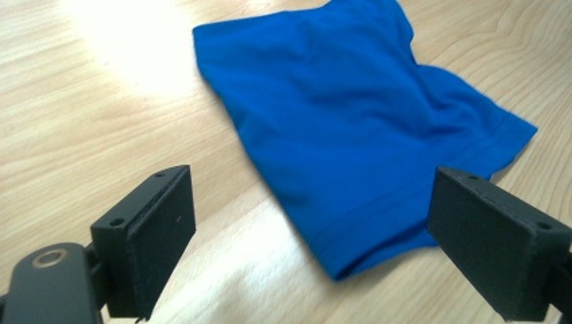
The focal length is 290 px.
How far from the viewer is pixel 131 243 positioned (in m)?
0.062

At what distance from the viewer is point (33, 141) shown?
0.182 meters

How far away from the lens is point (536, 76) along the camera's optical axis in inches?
9.02

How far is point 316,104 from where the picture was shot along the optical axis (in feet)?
0.643

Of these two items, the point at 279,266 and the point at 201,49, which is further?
the point at 201,49

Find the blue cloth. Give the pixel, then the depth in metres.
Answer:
[351,122], 0.185 metres

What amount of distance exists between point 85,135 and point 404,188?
193mm

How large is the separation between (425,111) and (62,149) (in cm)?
22.5

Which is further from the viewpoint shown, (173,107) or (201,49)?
(201,49)

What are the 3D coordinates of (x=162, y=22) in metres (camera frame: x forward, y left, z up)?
(0.260, 0.110, 0.125)

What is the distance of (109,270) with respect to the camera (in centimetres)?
6.3

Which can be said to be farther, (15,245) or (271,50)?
(271,50)

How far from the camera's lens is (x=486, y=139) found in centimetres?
17.4

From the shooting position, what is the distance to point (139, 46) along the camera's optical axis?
239mm

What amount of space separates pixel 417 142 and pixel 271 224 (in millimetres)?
99

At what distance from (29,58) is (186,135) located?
0.156 m

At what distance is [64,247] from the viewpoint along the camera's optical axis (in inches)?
2.45

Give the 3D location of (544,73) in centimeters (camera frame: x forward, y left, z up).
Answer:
(23.1, -20.6, 7.1)
